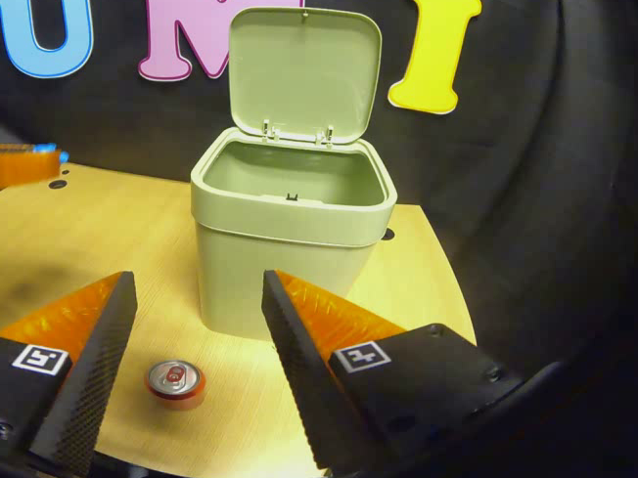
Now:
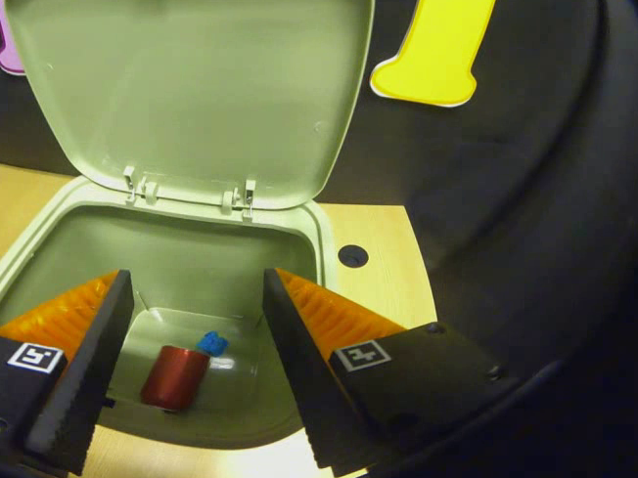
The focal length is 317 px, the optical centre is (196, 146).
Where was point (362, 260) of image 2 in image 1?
[390, 235]
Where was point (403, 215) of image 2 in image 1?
[419, 210]
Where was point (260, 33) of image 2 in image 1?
[339, 51]
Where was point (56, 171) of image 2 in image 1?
[139, 172]
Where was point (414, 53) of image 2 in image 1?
[413, 77]
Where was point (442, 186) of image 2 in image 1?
[446, 181]
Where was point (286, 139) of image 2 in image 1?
[348, 99]
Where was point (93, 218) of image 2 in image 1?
[231, 158]
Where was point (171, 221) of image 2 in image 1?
[280, 160]
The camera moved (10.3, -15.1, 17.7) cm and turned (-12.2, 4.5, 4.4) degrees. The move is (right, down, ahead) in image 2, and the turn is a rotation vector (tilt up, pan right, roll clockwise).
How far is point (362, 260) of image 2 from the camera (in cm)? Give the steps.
Match in image 1: (390, 235)
Lens distortion: too large to triangulate
Estimated depth ≈ 43.1 cm
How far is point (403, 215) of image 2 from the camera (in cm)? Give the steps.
Match in image 1: (419, 210)
Lens distortion: too large to triangulate
Estimated depth ≈ 50.0 cm
